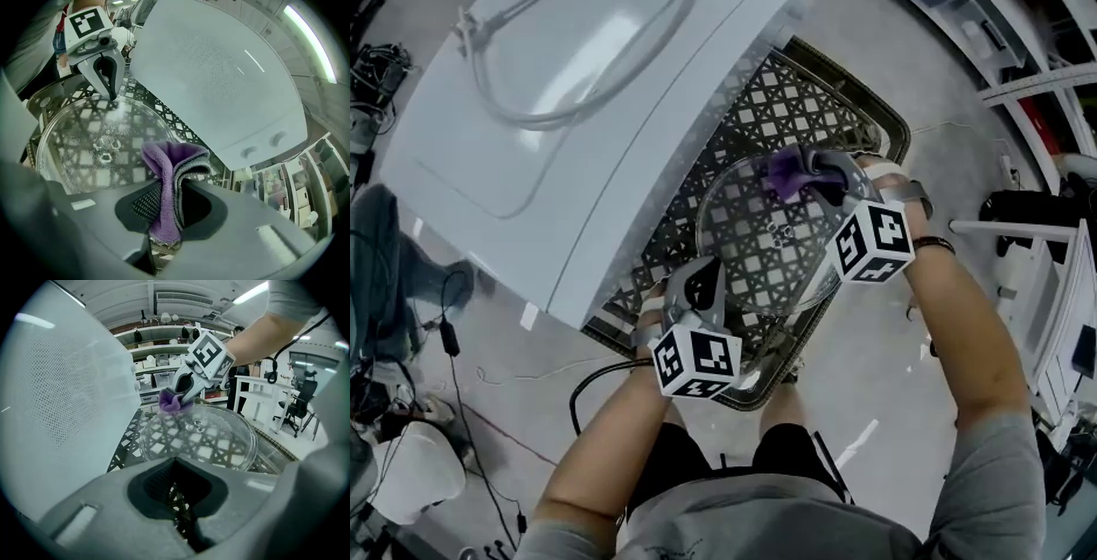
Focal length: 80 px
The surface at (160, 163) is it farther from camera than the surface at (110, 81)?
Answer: no
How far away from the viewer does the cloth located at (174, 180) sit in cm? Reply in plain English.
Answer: It's roughly 8.6 centimeters from the lens.
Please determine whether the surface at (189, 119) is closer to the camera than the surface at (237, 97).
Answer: no
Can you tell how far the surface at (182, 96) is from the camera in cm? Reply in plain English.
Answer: Maybe 17.9 centimeters.
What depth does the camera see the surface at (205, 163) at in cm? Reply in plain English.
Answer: Maybe 9.4 centimeters.
